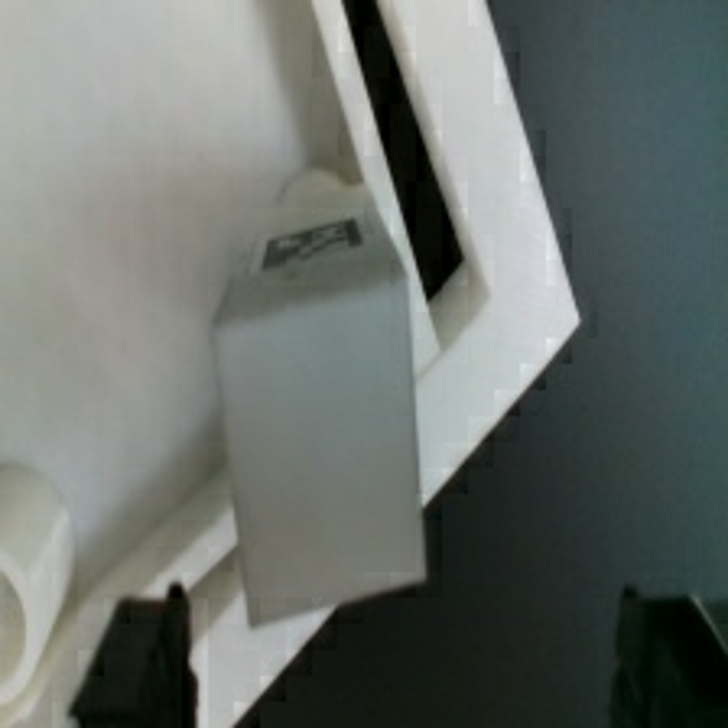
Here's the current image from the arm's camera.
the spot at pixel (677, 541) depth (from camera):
7.7 inches
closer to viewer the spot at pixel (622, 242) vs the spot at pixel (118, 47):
The spot at pixel (118, 47)
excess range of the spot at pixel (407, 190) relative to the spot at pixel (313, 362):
3.4 inches
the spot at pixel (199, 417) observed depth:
6.5 inches
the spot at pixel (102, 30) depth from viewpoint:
5.7 inches
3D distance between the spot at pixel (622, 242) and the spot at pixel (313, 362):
5.5 inches
